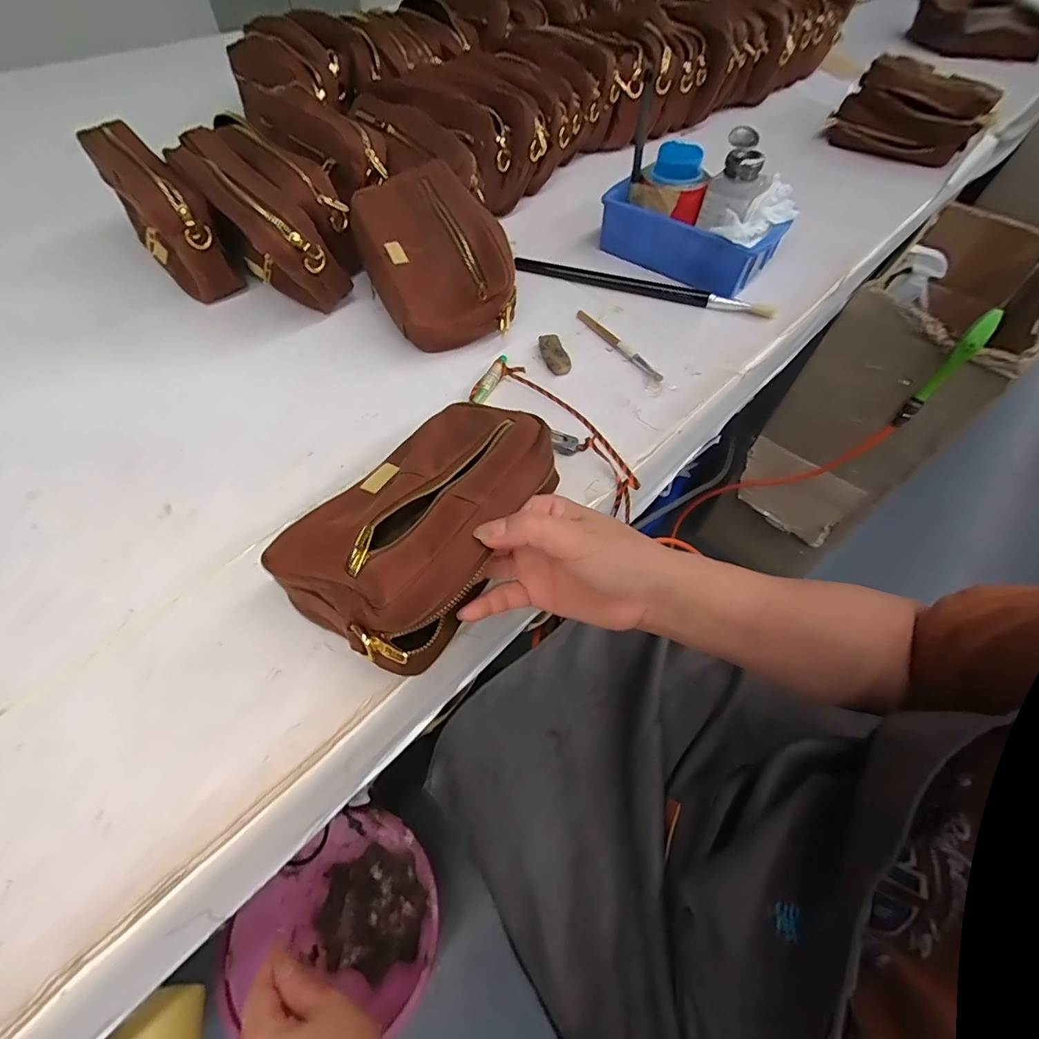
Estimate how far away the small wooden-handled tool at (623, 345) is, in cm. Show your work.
Edge pixels: (577, 312), (662, 380)
Physical size parallel to the image plane: about 11.1 cm
Size in the image = sqrt((662 - 577)^2 + (380 - 312)^2) = 109 px
Focal length: about 510 px
Distance = focal length * physical size / size in the image = 510 * 11.1 / 109 = 51.9 cm
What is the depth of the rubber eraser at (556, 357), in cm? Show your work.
Edge pixels: (542, 335), (565, 375)
Physical size parallel to the image plane: about 4.6 cm
Size in the image = sqrt((565 - 542)^2 + (375 - 335)^2) = 46 px
Distance = focal length * physical size / size in the image = 510 * 4.6 / 46 = 51.0 cm
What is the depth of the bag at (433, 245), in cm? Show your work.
Edge pixels: (403, 171), (476, 341)
Physical size parallel to the image plane: about 18.9 cm
Size in the image = sqrt((476 - 403)^2 + (341 - 171)^2) = 185 px
Distance = focal length * physical size / size in the image = 510 * 18.9 / 185 = 52.1 cm
